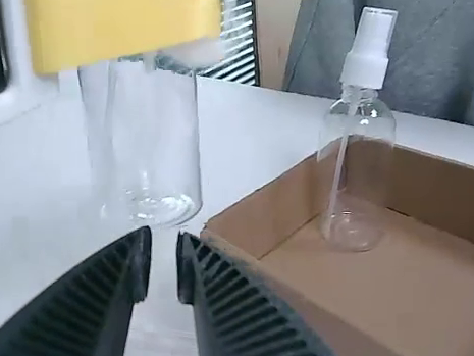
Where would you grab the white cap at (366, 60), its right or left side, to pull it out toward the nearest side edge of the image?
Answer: right
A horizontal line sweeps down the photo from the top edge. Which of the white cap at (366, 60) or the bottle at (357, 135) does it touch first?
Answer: the white cap
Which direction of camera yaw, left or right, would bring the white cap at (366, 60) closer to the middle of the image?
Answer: right
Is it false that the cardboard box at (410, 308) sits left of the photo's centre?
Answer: yes
